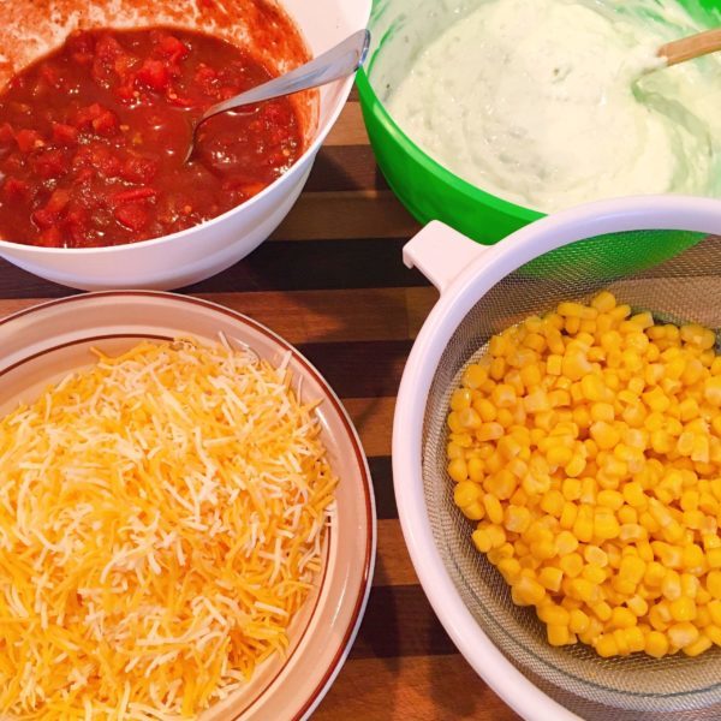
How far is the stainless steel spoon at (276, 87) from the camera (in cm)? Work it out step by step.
Opposite edges: (191, 138), (369, 44)
Physical size across the line of sight: about 10.4 cm
Size in the image = sqrt((369 - 191)^2 + (138 - 44)^2) = 201 px
Focal length: about 850 px
Depth = focal length * physical size / size in the image = 850 * 10.4 / 201 = 44.0 cm
